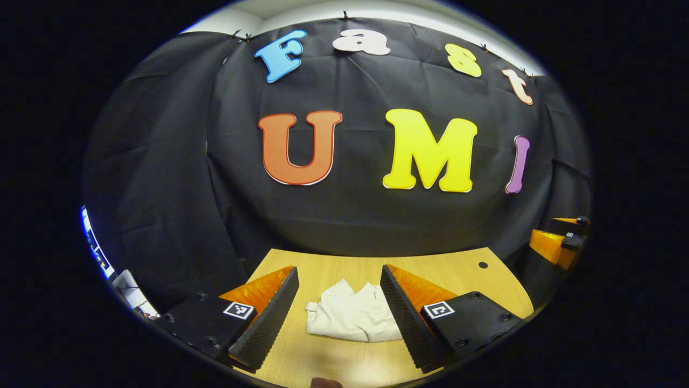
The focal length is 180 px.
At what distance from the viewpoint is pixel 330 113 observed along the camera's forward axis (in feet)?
1.40

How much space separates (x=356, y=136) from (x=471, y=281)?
0.67 m

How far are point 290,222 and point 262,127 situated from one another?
1.138 feet

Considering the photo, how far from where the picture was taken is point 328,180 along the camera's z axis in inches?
18.86

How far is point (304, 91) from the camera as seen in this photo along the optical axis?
40.6 cm

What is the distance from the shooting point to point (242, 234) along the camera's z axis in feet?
1.84

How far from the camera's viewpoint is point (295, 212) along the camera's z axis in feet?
1.68

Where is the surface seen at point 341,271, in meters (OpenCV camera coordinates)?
(-0.007, 0.266, 0.498)

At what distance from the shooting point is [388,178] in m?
0.47

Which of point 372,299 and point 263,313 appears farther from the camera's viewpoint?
point 372,299

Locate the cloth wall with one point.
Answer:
(161, 178)

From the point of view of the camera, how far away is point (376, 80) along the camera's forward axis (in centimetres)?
38.3

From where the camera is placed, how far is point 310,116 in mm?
427

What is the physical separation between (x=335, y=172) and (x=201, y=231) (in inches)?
22.60

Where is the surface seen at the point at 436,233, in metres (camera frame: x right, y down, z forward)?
(0.313, 0.138, 0.508)

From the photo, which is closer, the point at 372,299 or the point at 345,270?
the point at 372,299

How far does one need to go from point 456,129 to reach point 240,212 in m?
0.79
